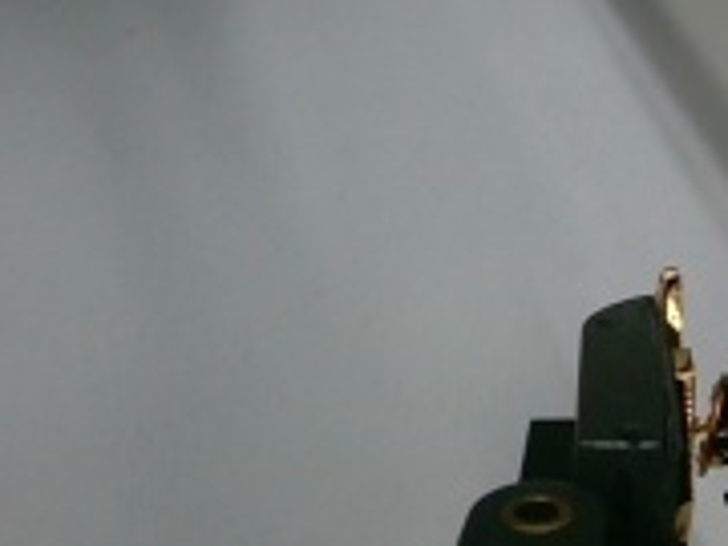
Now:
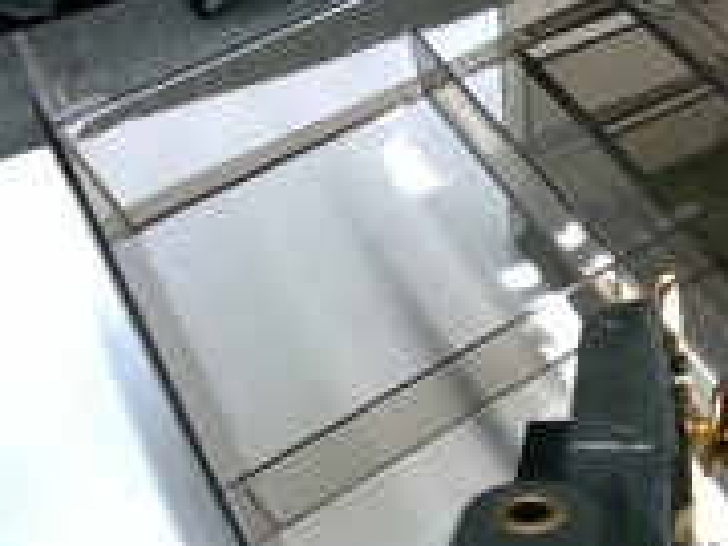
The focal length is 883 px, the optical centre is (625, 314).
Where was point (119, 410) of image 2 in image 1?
out of view
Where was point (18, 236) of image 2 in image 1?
out of view
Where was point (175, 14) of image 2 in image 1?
out of view
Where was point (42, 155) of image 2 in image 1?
out of view
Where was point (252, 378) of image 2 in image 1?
out of view
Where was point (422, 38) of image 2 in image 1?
out of view
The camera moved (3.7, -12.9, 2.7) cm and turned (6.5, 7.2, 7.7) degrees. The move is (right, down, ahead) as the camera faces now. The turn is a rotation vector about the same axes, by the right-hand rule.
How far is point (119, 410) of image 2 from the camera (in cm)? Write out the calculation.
Match in image 1: out of view, so can't triangulate
Depth ≈ 21.9 cm
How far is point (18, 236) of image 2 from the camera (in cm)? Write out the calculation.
Match in image 1: out of view, so can't triangulate
Depth ≈ 25.0 cm
